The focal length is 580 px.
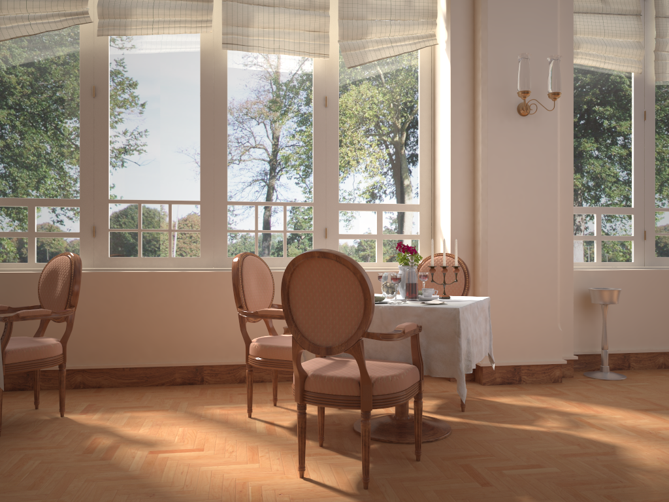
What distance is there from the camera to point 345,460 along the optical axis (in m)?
2.56

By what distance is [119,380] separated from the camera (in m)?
4.01

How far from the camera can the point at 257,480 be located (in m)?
2.33

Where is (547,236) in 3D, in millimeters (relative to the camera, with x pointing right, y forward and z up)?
(1526, 4143, 151)

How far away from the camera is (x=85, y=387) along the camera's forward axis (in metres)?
3.97

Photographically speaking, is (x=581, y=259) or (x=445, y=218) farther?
(x=581, y=259)

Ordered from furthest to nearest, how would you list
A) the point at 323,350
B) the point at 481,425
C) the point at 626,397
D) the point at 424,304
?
the point at 626,397 → the point at 481,425 → the point at 424,304 → the point at 323,350

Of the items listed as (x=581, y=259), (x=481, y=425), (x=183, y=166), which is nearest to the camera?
(x=481, y=425)

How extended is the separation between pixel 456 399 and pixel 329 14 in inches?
116

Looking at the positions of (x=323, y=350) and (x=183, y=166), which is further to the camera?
(x=183, y=166)

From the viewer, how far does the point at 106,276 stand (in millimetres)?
3994

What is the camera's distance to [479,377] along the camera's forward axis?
13.5 feet

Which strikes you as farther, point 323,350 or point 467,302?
point 467,302

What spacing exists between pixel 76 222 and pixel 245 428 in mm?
2077

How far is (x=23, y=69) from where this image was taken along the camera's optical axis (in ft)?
13.3

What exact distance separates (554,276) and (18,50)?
13.5ft

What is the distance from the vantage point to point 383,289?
300cm

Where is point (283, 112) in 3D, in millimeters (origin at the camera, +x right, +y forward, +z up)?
(-380, 4348, 1095)

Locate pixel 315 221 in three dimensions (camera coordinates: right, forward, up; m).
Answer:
(-0.15, 4.38, 0.27)

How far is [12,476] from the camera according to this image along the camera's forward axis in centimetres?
238

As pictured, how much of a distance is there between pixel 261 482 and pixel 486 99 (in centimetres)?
300

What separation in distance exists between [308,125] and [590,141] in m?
2.34

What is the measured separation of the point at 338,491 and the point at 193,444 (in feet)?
2.91
